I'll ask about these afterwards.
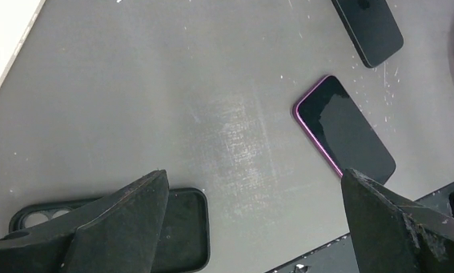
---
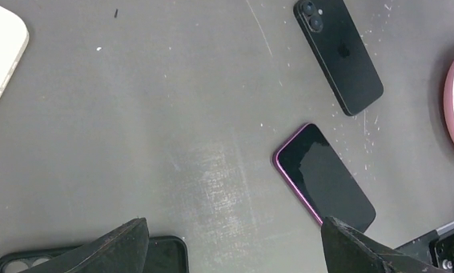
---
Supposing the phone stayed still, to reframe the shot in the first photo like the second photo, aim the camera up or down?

up

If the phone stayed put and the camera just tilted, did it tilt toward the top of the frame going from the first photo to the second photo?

yes

